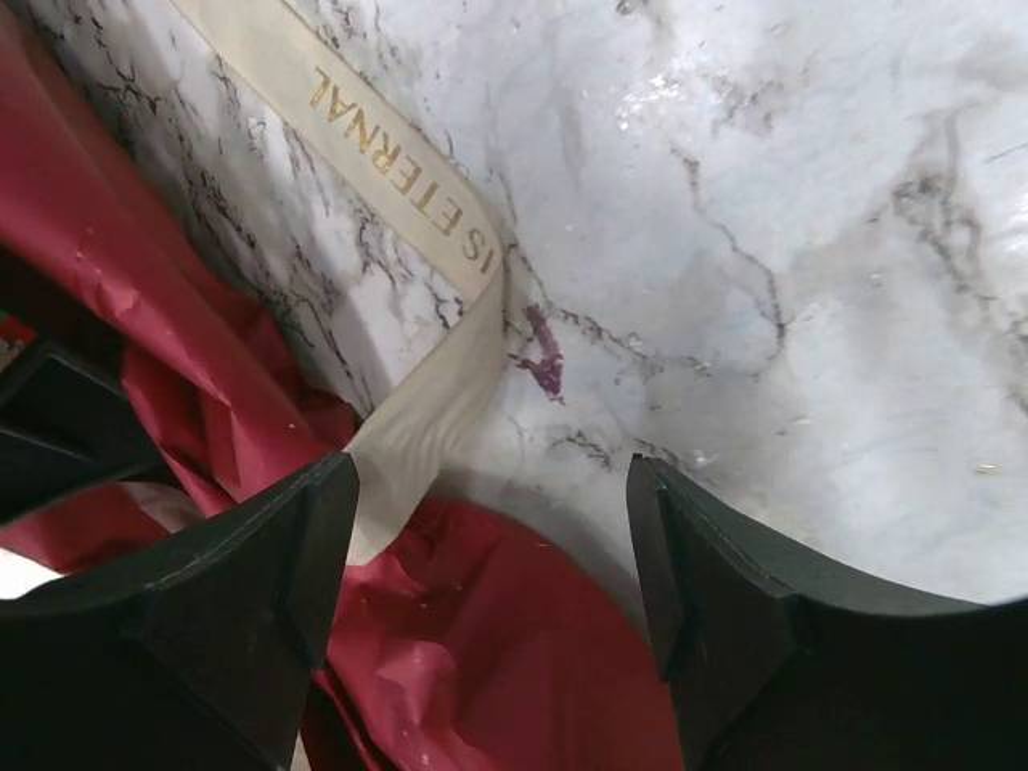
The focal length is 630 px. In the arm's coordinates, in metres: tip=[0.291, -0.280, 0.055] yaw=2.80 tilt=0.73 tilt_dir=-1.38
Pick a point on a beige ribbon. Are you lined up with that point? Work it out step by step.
Beige ribbon: at (341, 116)
Spot straight below the gripper: (549, 427)
Error right in the picture ~ -0.062 m
Error up in the picture ~ 0.087 m
Picture right, in the arm's axes = (cos(yaw), sin(yaw)) = (cos(2.80), sin(2.80)) = (-0.942, 0.335)
Picture up, in the arm's axes = (-sin(yaw), cos(yaw)) = (-0.335, -0.942)
Move = error right * picture right + error up * picture up = -0.062 * (-0.942, 0.335) + 0.087 * (-0.335, -0.942) = (0.029, -0.103) m
Target = tip + move = (0.291, -0.280) + (0.029, -0.103) = (0.320, -0.383) m
Distance to move = sqrt(0.029**2 + (-0.103)**2) = 0.107 m
Lined up (within 0.02 m)? 0.107 >= 0.02, so no
